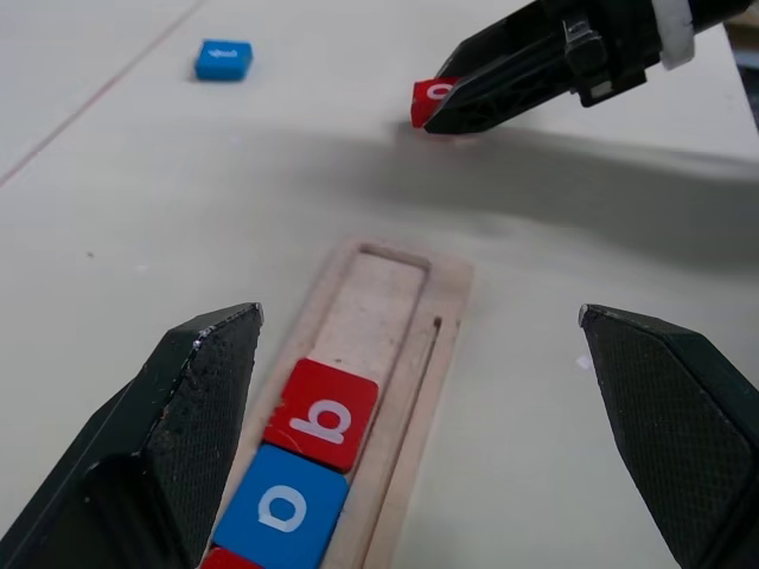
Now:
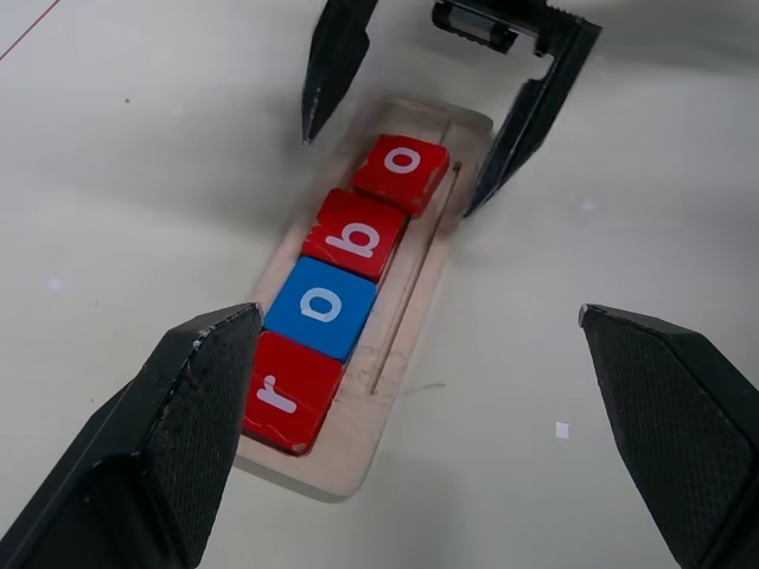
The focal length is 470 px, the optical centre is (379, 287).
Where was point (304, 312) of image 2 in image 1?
[262, 519]
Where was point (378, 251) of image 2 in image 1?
[350, 435]
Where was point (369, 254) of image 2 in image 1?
[339, 439]
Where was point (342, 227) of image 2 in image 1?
[308, 406]
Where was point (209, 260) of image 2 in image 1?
hidden
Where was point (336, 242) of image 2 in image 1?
[301, 425]
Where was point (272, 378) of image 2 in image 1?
out of view
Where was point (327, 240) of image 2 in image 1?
[292, 423]
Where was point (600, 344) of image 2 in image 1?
on the gripper
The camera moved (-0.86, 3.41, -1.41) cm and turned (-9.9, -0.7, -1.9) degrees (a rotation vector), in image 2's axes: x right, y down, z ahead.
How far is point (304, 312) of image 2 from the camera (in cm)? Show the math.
Match in image 1: (262, 519)
Lens distortion: small
With the camera's turn undone = (262, 519) rotated by (9.9, 0.7, 1.9) degrees = (270, 421)
Disparity in y = 421 − 312 = 109 px
Pixels from centre = 421 − 287 = 134 px
Depth = (focal length × move down − pixels from centre × move ahead) / disparity = (470 × 3.41 − 134 × (-1.41)) / 109 = (1602.7 − (-188.94)) / 109 = 1791.64 / 109 = 16.4 cm
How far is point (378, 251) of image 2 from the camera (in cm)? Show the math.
Match in image 1: (350, 435)
Lens distortion: small
With the camera's turn undone = (350, 435) rotated by (9.9, 0.7, 1.9) degrees = (353, 349)
Disparity in y = 349 − 251 = 98 px
Pixels from centre = 349 − 287 = 62 px
Depth = (focal length × move down − pixels from centre × move ahead) / disparity = (470 × 3.41 − 62 × (-1.41)) / 98 = (1602.7 − (-87.42)) / 98 = 1690.12 / 98 = 17.2 cm
